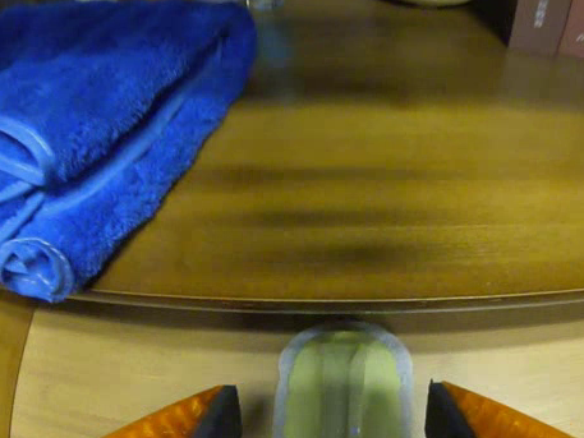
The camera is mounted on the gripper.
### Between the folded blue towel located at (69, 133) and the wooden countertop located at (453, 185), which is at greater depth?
the wooden countertop

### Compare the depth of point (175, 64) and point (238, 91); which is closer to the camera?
point (175, 64)

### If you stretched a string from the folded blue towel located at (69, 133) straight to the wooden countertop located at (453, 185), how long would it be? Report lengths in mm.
146 mm

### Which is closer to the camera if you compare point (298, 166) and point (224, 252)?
point (224, 252)

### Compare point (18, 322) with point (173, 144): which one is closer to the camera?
point (173, 144)

